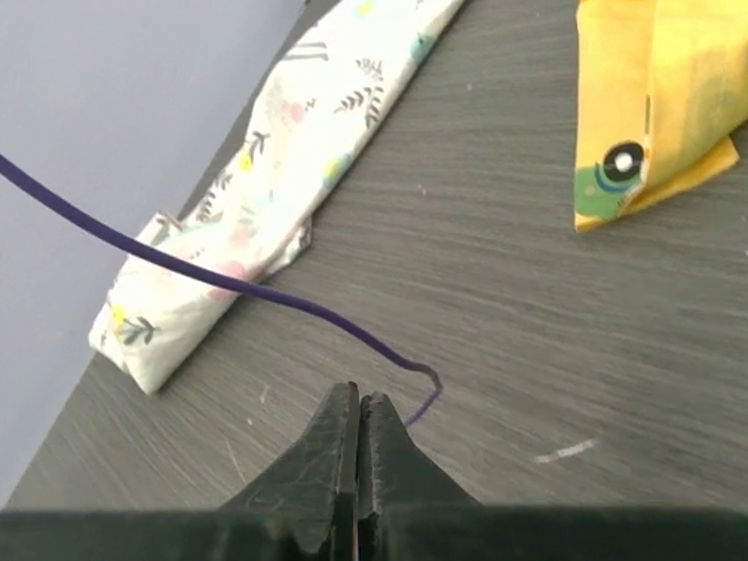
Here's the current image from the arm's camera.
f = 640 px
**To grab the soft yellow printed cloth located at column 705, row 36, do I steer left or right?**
right

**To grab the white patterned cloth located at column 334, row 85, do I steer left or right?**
left

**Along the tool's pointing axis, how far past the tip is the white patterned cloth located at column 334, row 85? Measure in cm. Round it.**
33 cm

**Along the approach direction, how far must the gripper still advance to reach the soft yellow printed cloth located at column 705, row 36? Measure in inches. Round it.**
6 in

